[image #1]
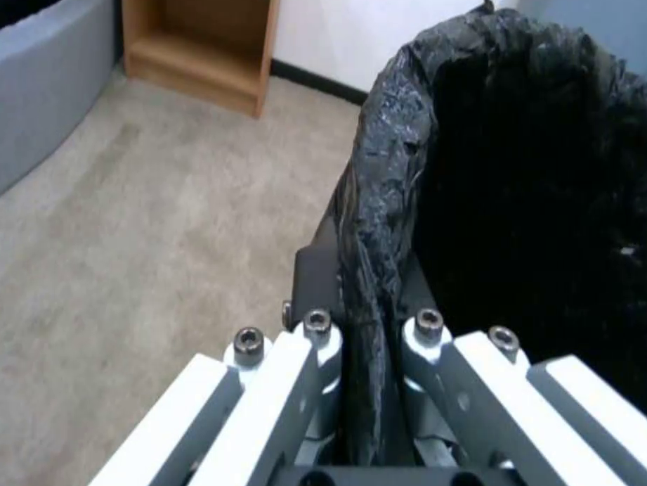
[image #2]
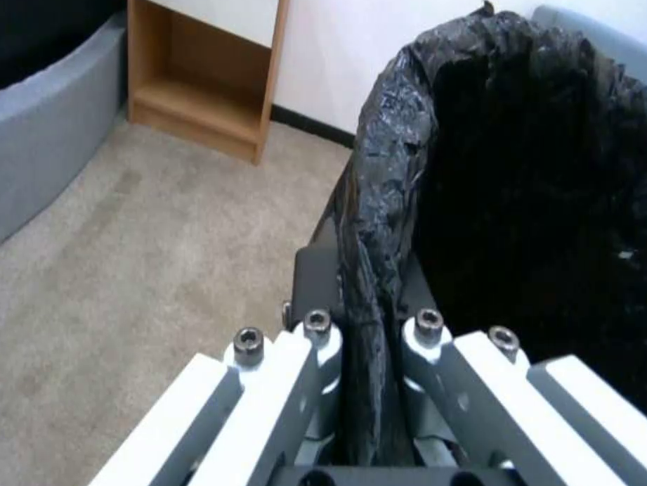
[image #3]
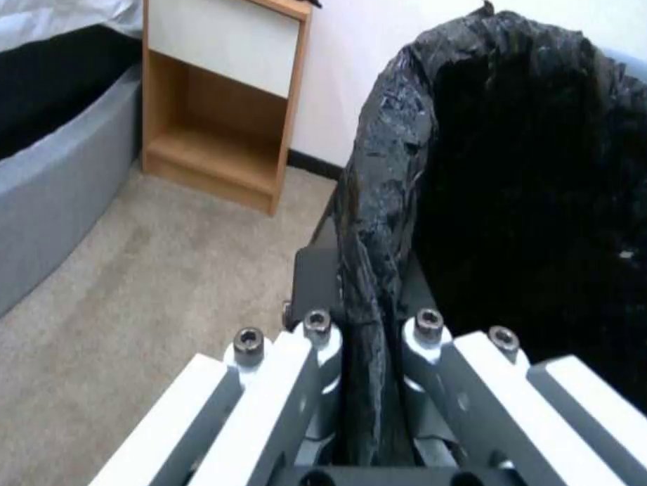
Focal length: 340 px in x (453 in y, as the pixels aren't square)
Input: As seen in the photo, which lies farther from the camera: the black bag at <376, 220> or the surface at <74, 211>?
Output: surface at <74, 211>
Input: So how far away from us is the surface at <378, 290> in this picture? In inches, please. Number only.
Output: 3.7
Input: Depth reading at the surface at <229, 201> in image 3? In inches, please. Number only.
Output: 40.5
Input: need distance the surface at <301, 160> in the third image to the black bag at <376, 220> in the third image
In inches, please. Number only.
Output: 47.9
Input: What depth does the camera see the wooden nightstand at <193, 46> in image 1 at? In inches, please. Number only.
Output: 43.3
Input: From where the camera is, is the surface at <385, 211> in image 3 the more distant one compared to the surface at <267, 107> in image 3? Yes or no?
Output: no
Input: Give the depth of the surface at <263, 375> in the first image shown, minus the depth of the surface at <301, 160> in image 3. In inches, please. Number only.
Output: -47.8
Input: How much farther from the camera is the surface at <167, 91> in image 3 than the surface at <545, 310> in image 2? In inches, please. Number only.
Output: 31.3
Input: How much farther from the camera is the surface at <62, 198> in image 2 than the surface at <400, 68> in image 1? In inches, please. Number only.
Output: 24.1
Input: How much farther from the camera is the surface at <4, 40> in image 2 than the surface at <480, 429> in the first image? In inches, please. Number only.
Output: 20.8
